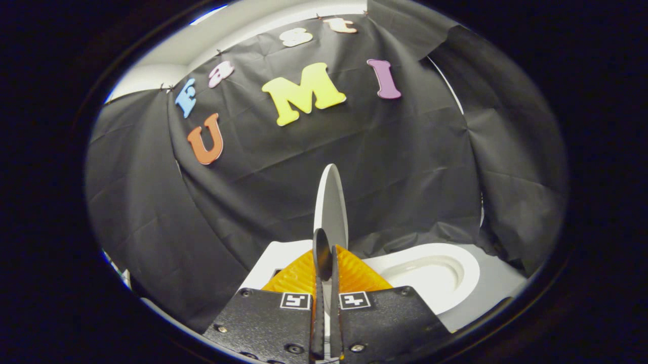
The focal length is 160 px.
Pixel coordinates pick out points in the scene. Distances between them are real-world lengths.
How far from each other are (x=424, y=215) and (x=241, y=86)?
61.08 inches

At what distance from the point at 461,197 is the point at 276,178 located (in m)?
1.20

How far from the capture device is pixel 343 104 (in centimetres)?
76.1

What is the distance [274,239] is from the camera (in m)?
1.11

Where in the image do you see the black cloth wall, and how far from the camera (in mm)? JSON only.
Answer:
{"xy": [405, 151], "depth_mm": 861}

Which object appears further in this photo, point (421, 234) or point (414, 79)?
point (421, 234)

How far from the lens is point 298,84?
710mm

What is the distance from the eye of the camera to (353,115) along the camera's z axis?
0.79 meters

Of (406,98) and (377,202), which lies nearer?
(406,98)

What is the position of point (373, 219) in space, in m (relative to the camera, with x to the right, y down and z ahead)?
(0.303, 0.268, 1.044)

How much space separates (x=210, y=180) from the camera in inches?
35.44

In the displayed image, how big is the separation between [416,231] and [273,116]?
1300 mm

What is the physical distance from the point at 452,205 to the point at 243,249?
63.88 inches

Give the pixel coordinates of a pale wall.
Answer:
(243, 25)

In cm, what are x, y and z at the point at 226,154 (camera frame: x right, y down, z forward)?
(-63.8, -21.4, 85.3)

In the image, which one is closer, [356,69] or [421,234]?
[356,69]

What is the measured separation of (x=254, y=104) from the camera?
75.3cm

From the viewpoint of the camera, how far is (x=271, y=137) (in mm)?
827

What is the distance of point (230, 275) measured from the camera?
3.282 feet
